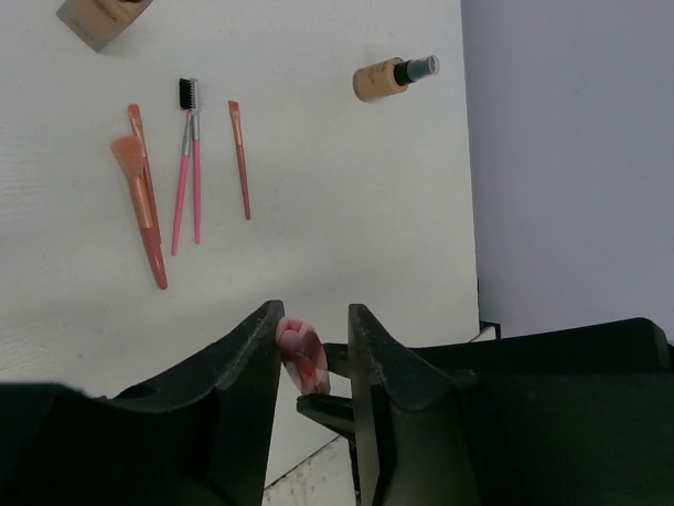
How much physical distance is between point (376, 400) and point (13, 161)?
0.981 ft

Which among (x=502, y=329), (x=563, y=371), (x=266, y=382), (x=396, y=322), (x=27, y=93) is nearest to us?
(x=266, y=382)

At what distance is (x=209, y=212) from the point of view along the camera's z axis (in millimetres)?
364

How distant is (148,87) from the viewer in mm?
322

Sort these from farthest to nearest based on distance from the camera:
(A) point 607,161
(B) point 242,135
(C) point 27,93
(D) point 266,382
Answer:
1. (A) point 607,161
2. (B) point 242,135
3. (C) point 27,93
4. (D) point 266,382

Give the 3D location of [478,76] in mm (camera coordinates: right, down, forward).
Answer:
(230, -286, 704)

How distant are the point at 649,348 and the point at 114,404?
0.158m

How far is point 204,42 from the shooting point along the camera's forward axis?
35.2 cm

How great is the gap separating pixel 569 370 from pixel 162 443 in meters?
0.143

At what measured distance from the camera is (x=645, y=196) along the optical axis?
1.931 ft

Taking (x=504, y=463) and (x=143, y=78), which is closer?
(x=504, y=463)

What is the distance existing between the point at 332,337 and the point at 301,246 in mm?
112

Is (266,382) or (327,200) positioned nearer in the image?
(266,382)

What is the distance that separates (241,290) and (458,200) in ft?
1.307

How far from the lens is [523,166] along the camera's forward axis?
2.255ft

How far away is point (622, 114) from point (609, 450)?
0.697 meters

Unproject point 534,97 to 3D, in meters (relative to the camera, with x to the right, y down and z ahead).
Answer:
(0.299, -0.235, 0.655)

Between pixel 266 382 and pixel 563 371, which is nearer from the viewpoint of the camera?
pixel 266 382

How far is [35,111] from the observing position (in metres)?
0.272

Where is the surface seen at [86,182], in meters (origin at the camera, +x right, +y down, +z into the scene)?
(-0.174, -0.049, 0.296)

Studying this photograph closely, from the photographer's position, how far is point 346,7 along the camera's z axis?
0.467 meters

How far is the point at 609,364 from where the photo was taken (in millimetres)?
143

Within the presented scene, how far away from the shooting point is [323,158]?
45.5cm
